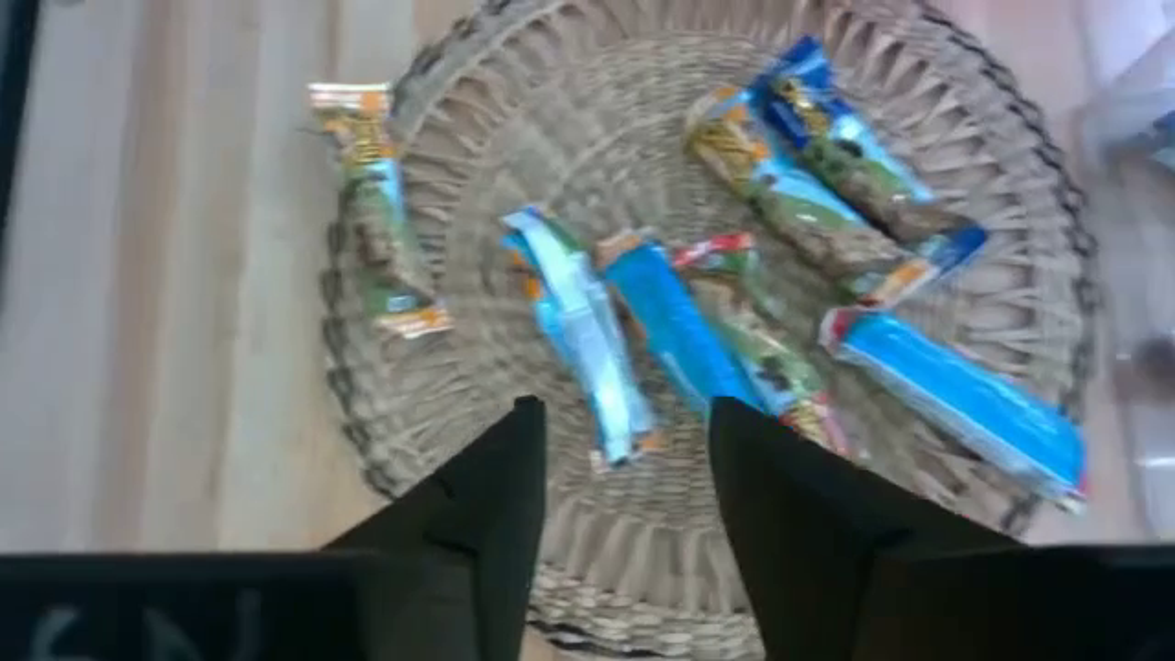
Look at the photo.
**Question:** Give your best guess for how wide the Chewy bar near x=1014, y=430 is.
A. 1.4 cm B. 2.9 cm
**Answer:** B

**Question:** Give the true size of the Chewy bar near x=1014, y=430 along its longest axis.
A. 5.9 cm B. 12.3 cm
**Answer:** B

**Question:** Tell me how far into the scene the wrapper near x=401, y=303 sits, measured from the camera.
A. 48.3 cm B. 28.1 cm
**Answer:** B

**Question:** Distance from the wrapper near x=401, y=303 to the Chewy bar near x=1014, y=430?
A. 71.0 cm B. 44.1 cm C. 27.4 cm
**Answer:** C

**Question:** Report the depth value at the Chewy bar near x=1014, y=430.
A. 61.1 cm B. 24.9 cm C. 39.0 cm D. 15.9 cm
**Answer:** B

